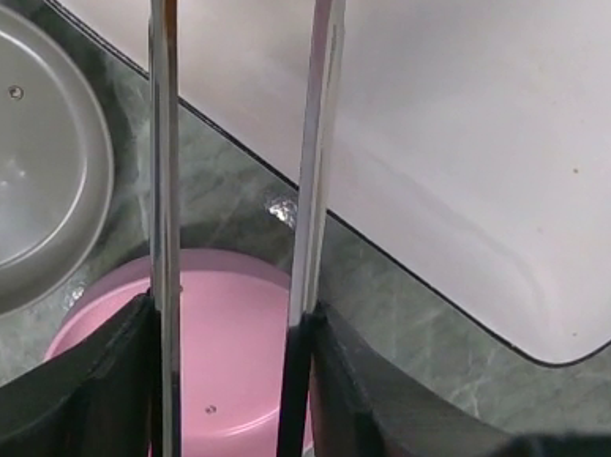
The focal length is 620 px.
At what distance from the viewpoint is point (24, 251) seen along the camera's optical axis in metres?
0.223

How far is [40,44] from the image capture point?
192 millimetres

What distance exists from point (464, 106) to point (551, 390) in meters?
0.139

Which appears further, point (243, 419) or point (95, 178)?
point (243, 419)

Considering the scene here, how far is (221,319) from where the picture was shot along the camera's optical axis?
0.781 ft

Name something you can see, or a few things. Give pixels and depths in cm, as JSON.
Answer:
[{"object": "white tray", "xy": [518, 123], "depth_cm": 22.5}, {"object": "pink lid", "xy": [223, 397], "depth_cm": 25.7}]

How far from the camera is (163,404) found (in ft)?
0.430

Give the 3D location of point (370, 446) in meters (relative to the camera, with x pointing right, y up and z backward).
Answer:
(0.007, -0.024, -0.067)

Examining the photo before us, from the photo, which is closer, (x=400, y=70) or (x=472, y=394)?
(x=400, y=70)

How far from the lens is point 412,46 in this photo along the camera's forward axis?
21.1cm

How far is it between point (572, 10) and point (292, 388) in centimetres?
16.6

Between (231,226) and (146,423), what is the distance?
0.127m

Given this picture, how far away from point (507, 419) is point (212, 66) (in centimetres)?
20.3

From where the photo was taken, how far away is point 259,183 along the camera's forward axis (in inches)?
9.15

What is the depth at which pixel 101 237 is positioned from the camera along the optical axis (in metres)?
0.232

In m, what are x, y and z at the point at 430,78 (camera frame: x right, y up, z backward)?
(0.042, 0.051, -0.215)

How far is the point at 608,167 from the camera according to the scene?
0.234 meters

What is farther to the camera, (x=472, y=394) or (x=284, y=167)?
(x=472, y=394)
